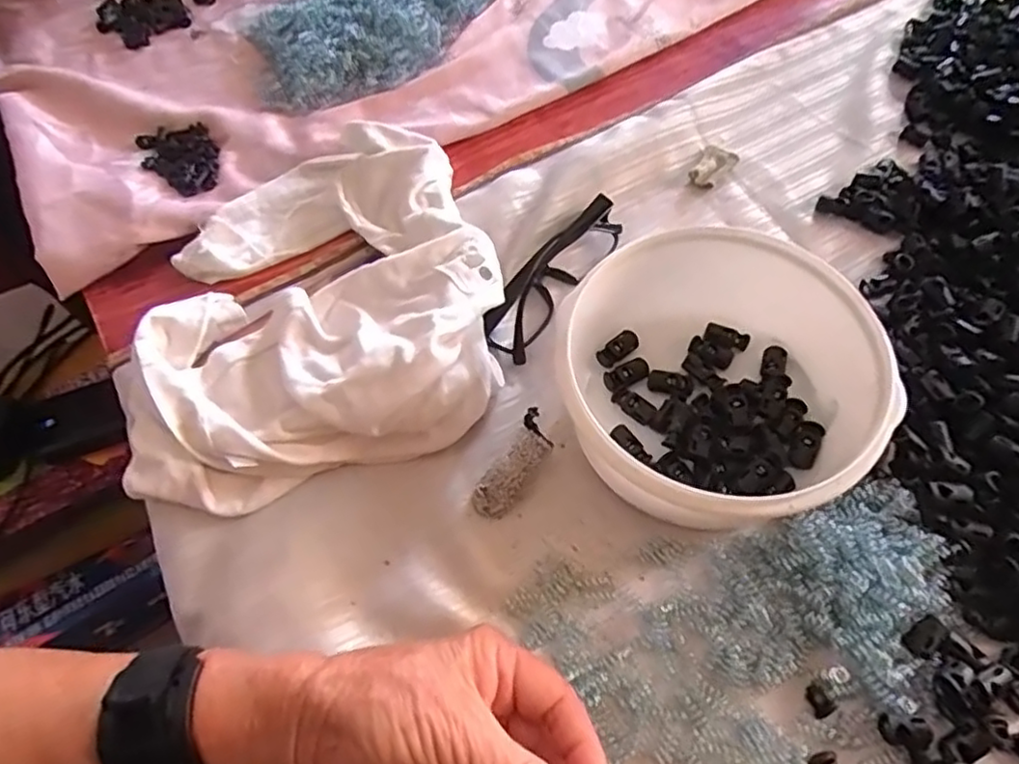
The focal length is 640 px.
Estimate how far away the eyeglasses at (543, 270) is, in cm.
42.6
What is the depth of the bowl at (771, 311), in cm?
34.7
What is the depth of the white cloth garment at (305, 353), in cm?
42.2
